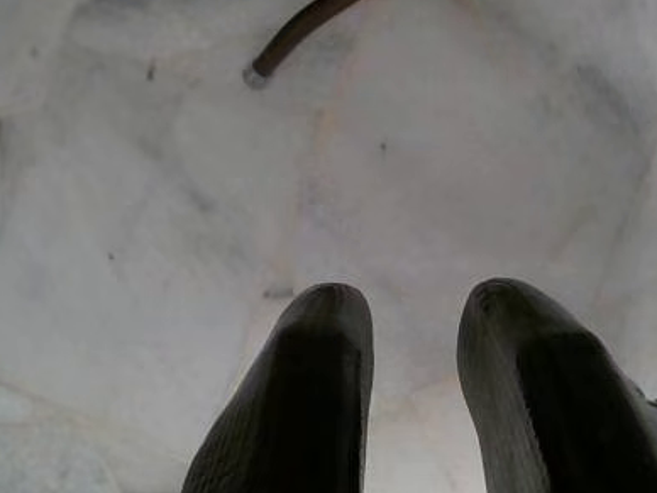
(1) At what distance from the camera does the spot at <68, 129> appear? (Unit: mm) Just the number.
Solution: 800
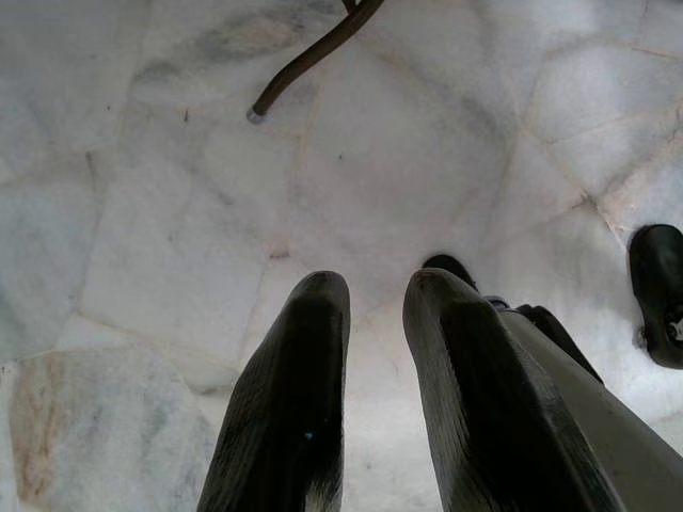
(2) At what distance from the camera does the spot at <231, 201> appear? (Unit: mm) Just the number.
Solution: 714
